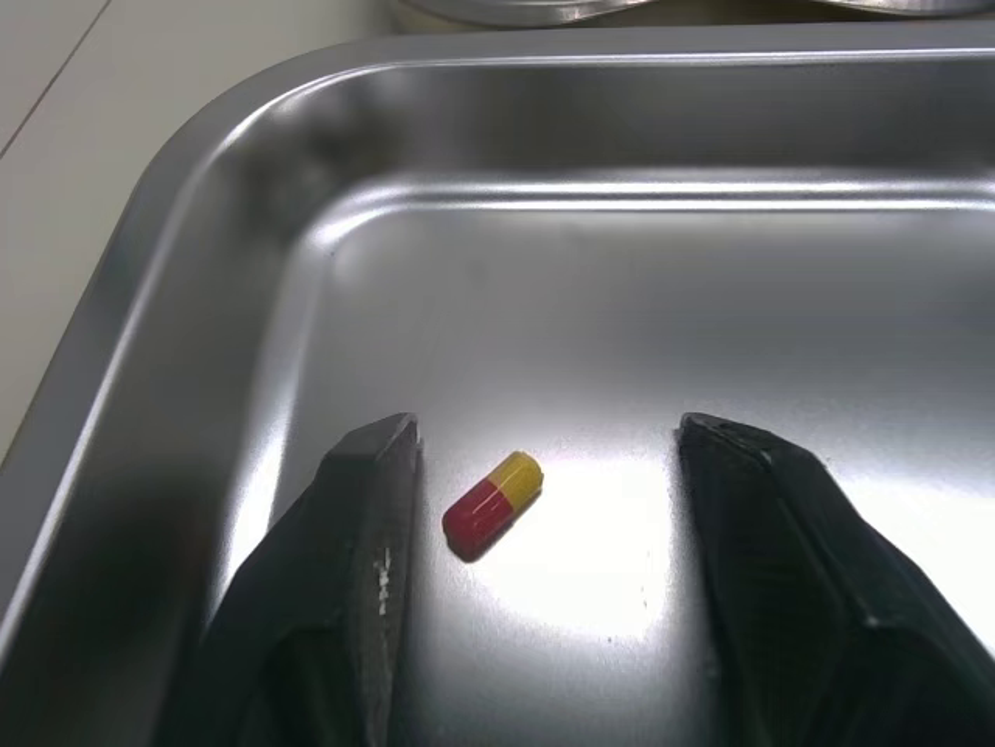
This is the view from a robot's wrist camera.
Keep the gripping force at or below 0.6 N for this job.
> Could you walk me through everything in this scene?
A small red and yellow capsule lies on the floor of a shiny metal tray, between two dark gripper fingers reaching in from the bottom. The tray has rounded corners and a raised rim, and bright light reflects off its surface. A pale surface shows at the upper left, and part of another shiny metal object is visible along the top edge.
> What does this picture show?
It shows a two-coloured capsule in a metal tray, with a dark gripper's two fingers on either side of it.
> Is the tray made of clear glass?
No, it's shiny metal.
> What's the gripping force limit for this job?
The gripping force limit is 0.6 N.
